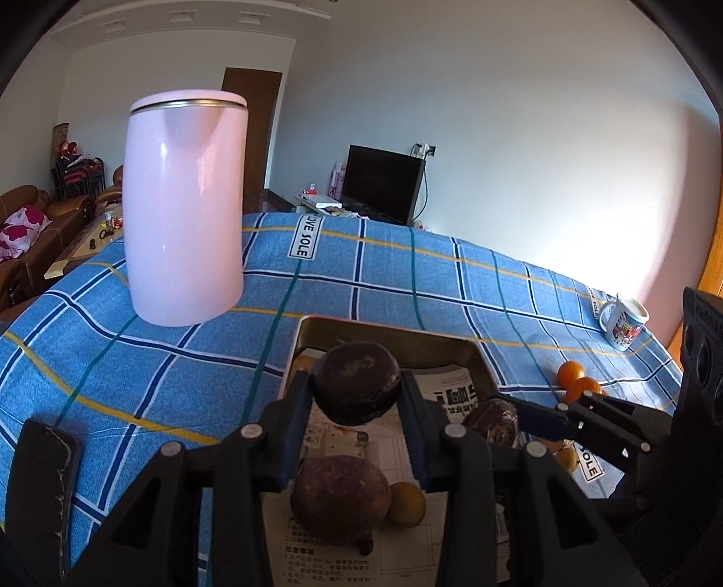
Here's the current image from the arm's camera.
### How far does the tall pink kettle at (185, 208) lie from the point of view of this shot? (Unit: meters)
0.187 meters

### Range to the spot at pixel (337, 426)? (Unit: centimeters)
18.2 centimeters

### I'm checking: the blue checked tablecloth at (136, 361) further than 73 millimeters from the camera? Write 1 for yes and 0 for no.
1

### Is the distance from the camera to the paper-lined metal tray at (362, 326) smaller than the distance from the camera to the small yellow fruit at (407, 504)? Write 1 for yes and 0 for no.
0

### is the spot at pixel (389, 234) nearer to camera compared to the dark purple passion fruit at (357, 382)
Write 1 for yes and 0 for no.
0

